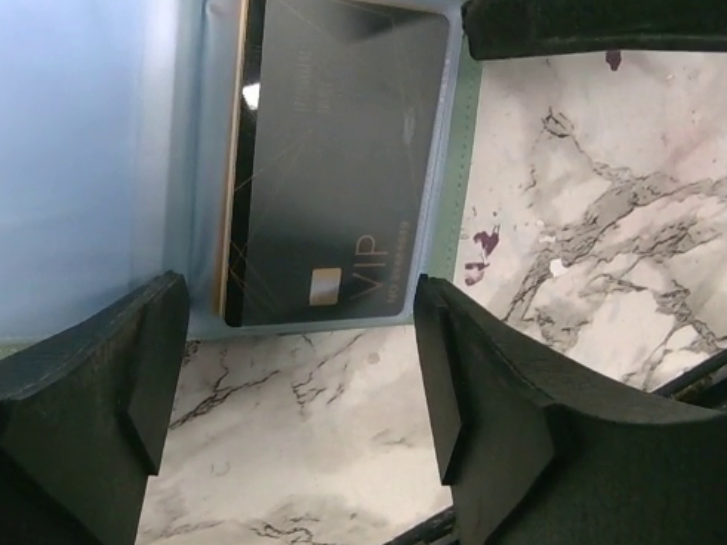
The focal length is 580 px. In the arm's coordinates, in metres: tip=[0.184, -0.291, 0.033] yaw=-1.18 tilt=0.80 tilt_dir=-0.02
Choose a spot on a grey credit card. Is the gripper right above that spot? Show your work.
Grey credit card: at (342, 73)
Going straight down, the gripper lands at: (291, 284)
Offset right in the image ~ 0.011 m
Offset up in the image ~ 0.055 m
Image right, in the arm's axes = (cos(yaw), sin(yaw)) = (cos(-1.18), sin(-1.18)) = (0.381, -0.925)
Image up, in the arm's axes = (-sin(yaw), cos(yaw)) = (0.925, 0.381)
Move = offset right * image right + offset up * image up = 0.011 * (0.381, -0.925) + 0.055 * (0.925, 0.381) = (0.055, 0.011) m
Target = tip + move = (0.184, -0.291) + (0.055, 0.011) = (0.239, -0.280) m
Length of the move = sqrt(0.055**2 + 0.011**2) = 0.056 m
Lined up (within 0.02 m)? 0.056 >= 0.02, so no
